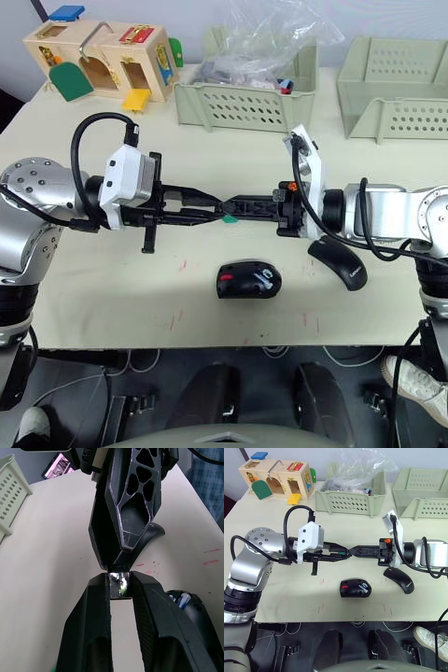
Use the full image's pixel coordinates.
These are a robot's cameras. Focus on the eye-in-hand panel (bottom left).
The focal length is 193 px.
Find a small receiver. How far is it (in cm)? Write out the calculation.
Position in the image: (120, 586)
Opposite edges: (118, 573), (119, 598)
Span in pixels = sqrt((119 - 118)^2 + (598 - 573)^2) = 25 px
Actual span: about 1.3 cm
Distance = focal length * actual span / span in pixels = 193 * 1.3 / 25 = 10.0 cm
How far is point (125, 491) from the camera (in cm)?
8.6
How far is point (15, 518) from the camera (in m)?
0.542
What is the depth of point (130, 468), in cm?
9.0
